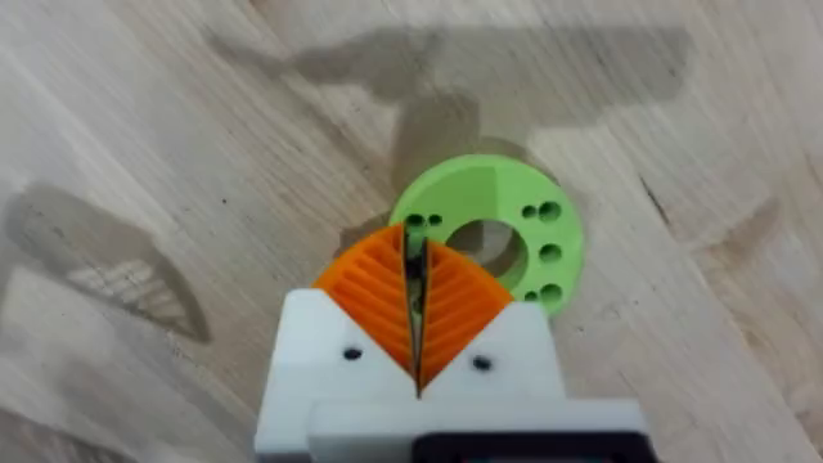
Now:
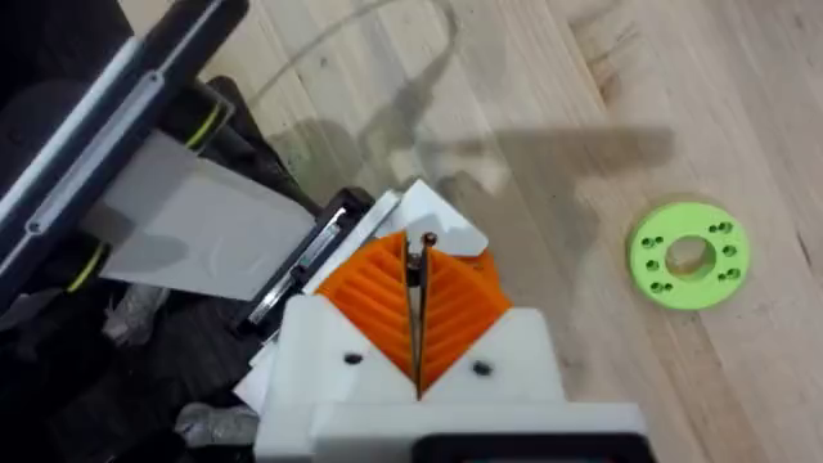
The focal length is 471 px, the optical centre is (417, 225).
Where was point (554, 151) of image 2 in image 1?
[198, 117]
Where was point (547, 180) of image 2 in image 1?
[204, 175]
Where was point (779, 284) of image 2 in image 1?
[629, 264]
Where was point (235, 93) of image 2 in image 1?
out of view
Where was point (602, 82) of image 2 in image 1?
out of view
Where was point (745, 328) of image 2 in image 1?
[593, 343]
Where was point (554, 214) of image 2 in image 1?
[239, 232]
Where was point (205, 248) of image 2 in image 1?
out of view
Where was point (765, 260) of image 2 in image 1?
[601, 231]
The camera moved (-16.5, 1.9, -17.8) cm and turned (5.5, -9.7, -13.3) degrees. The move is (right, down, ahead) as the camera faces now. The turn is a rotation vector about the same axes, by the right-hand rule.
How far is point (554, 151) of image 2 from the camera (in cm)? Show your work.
In image 1: (198, 117)
Lens distortion: small
Corrected for the turn = (198, 117) rotated by (-5.5, 9.7, 13.3) degrees = (314, 133)
Parallax in x = 314 - 554 = -240 px
Pixels from centre = 314 - 417 = -103 px
Depth = (focal length · move right - pixels from centre · move ahead) / parallax = (471 · (-16.5) - (-103) · (-17.8)) / (-240) = (-7771.5 - 1833.4) / (-240) = -9604.9 / (-240) = 40.0 cm
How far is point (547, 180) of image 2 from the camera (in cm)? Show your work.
In image 1: (204, 175)
Lens distortion: small
Corrected for the turn = (204, 175) rotated by (-5.5, 9.7, 13.3) degrees = (306, 186)
Parallax in x = 306 - 547 = -241 px
Pixels from centre = 306 - 417 = -111 px
Depth = (focal length · move right - pixels from centre · move ahead) / parallax = (471 · (-16.5) - (-111) · (-17.8)) / (-241) = (-7771.5 - 1975.8) / (-241) = -9747.3 / (-241) = 40.4 cm
